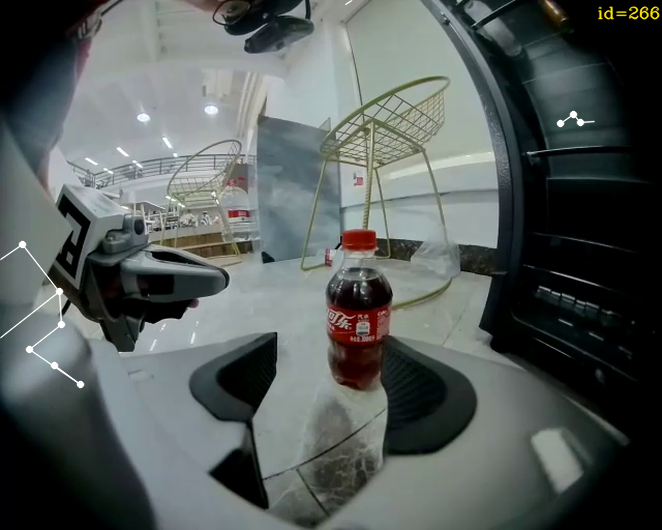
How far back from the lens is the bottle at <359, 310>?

111 mm, roughly.

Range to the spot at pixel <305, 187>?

Looks like 843 mm.

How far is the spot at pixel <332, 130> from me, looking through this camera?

359 mm or so.

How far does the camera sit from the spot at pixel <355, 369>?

125 mm or so.

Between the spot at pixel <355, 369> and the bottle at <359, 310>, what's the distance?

64 mm or so.

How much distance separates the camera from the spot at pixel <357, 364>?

About 123 mm from the camera.

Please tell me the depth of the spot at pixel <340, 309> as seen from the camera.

Maybe 117 mm.

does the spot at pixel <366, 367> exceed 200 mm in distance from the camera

No

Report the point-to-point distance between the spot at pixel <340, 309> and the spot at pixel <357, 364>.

Estimated: 60 mm.

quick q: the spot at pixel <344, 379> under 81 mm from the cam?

No

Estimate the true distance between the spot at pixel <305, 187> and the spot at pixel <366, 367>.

They're about 892 mm apart.

